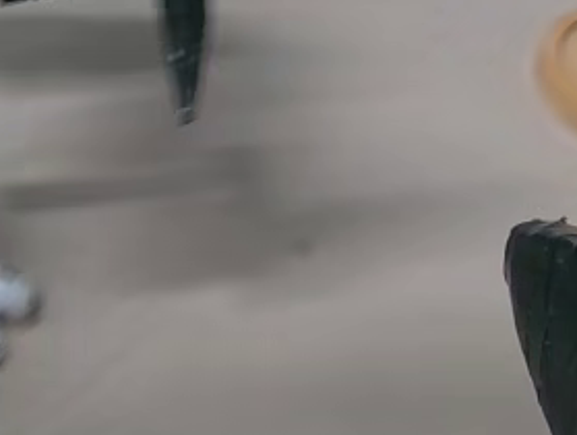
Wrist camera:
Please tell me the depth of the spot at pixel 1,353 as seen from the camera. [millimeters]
about 225 mm
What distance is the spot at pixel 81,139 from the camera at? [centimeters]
about 30.0 cm
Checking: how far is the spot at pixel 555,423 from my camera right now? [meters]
about 0.095 m
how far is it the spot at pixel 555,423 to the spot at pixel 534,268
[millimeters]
about 17 mm
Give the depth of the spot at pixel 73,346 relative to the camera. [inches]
about 9.0 in
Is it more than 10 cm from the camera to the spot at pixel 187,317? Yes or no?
yes
